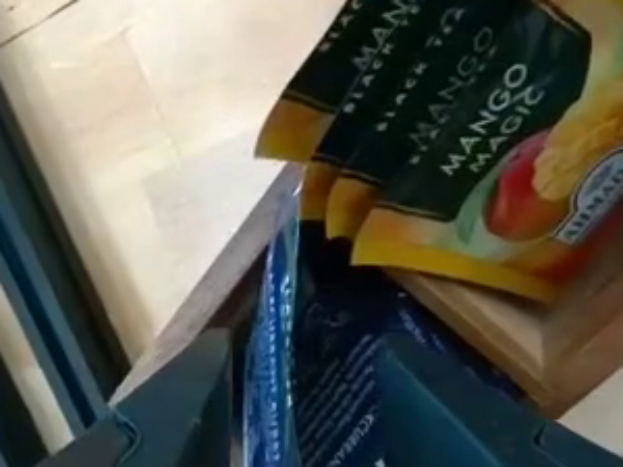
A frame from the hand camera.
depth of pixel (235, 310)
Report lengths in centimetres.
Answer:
Approximately 15.7 centimetres.
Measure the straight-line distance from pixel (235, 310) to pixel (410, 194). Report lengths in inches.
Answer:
The distance is about 2.1 inches.
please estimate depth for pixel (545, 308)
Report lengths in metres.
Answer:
Around 0.158 metres.
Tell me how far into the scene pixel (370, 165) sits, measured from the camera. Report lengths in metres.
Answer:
Maybe 0.120 metres.
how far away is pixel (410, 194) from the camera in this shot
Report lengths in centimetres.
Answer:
12.6 centimetres, roughly.
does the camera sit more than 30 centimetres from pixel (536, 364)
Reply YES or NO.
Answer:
NO
